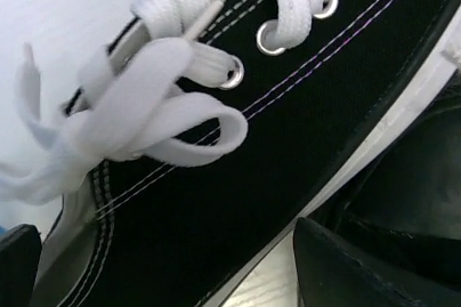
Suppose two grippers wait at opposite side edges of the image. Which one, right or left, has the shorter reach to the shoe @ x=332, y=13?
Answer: right
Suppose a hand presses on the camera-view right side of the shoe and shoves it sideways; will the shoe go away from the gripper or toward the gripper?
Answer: toward the gripper
